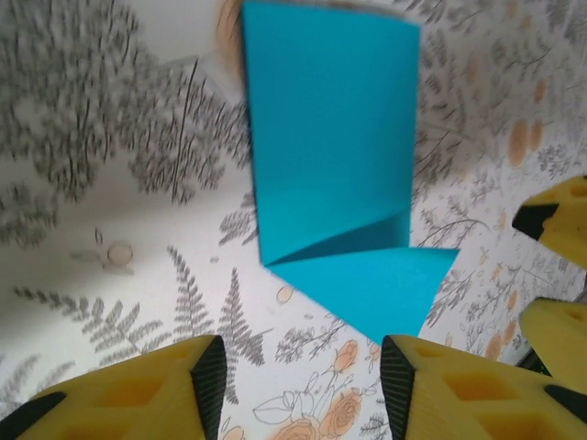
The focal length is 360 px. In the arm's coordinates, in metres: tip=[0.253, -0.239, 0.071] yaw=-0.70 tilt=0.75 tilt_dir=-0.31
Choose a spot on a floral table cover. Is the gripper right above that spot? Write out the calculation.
Floral table cover: at (129, 252)
Spot straight below the gripper: (206, 291)
Gap right in the image ≈ -0.026 m
Gap up in the image ≈ 0.021 m
Image right, in the arm's axes = (cos(yaw), sin(yaw)) = (cos(-0.70), sin(-0.70)) = (0.765, -0.644)
Image up, in the arm's axes = (-sin(yaw), cos(yaw)) = (0.644, 0.765)
Move = gap right × image right + gap up × image up = -0.026 × (0.765, -0.644) + 0.021 × (0.644, 0.765) = (-0.006, 0.033) m
Target = tip + move = (0.253, -0.239) + (-0.006, 0.033) = (0.247, -0.206) m
Distance to move = √((-0.006)² + 0.033²) = 0.034 m
Lined up (within 0.02 m)? 0.034 ≥ 0.02, so no
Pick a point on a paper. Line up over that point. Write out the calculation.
Paper: at (333, 72)
Spot straight below the gripper: (206, 291)
Gap right in the image ≈ 0.062 m
Gap up in the image ≈ 0.085 m
Image right, in the arm's axes = (cos(yaw), sin(yaw)) = (cos(-0.70), sin(-0.70)) = (0.765, -0.644)
Image up, in the arm's axes = (-sin(yaw), cos(yaw)) = (0.644, 0.765)
Move = gap right × image right + gap up × image up = 0.062 × (0.765, -0.644) + 0.085 × (0.644, 0.765) = (0.102, 0.025) m
Target = tip + move = (0.253, -0.239) + (0.102, 0.025) = (0.355, -0.214) m
Distance to move = √(0.102² + 0.025²) = 0.105 m
Lined up already (within 0.02 m)? 0.105 ≥ 0.02, so no
